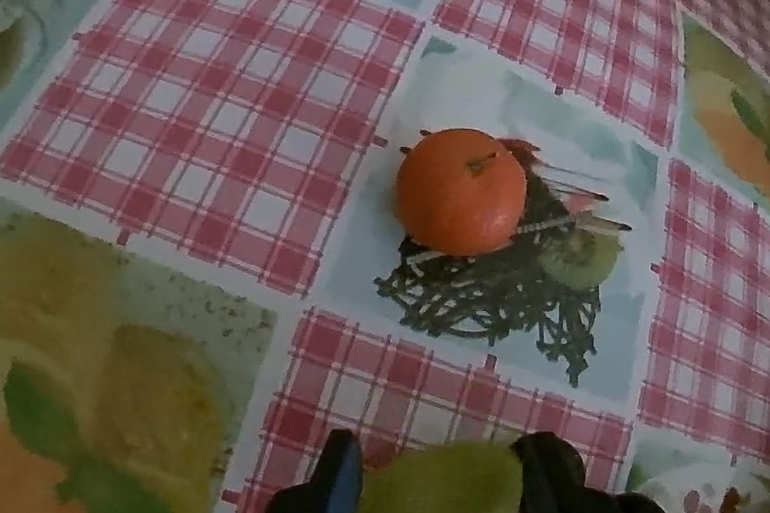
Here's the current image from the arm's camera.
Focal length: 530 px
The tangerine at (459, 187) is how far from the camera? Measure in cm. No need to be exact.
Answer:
15
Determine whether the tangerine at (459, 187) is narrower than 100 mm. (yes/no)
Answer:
Yes
